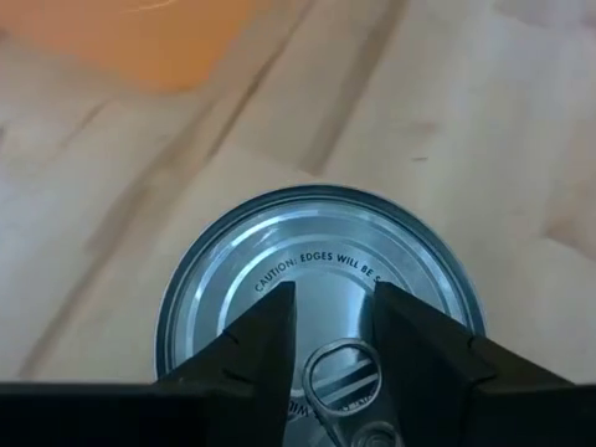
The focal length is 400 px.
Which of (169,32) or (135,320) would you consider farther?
(169,32)

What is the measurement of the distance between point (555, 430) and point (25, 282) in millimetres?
142

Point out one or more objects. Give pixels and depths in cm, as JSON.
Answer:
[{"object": "tin can", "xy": [317, 288], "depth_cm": 11.2}]

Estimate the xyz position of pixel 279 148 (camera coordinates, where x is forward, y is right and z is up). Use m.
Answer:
(0.151, -0.007, 0.028)

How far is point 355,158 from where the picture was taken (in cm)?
15.1

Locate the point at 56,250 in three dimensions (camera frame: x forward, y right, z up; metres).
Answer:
(0.132, -0.079, -0.009)

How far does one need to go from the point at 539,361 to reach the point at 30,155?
0.613 ft

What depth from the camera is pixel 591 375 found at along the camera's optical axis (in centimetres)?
12.3

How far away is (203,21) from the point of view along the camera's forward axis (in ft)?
0.574

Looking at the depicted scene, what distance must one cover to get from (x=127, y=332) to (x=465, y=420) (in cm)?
9.9

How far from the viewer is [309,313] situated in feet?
0.359

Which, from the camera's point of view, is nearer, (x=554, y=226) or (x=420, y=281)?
(x=420, y=281)

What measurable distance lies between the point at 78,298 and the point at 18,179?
0.052 metres

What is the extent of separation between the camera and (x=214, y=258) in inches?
4.49

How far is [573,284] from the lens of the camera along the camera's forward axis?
13.4 centimetres

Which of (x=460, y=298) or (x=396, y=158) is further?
(x=396, y=158)

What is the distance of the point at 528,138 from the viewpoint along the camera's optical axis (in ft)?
0.520

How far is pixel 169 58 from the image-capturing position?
0.166m
